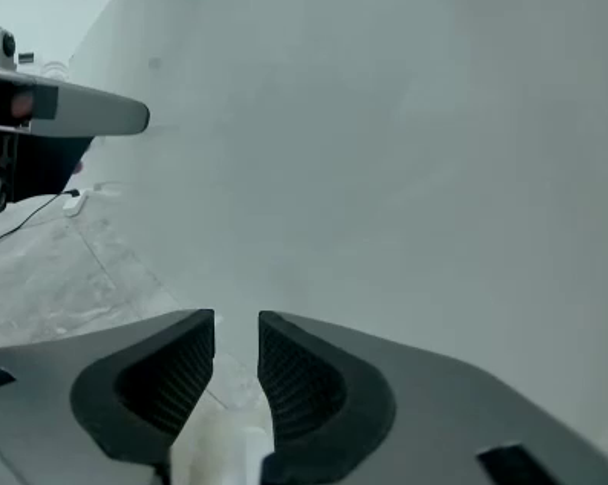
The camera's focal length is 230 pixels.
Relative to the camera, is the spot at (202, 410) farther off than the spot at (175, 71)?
yes
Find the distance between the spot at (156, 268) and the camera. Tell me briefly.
Maybe 477 millimetres.
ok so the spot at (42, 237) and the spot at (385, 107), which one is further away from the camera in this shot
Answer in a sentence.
The spot at (42, 237) lies farther out.
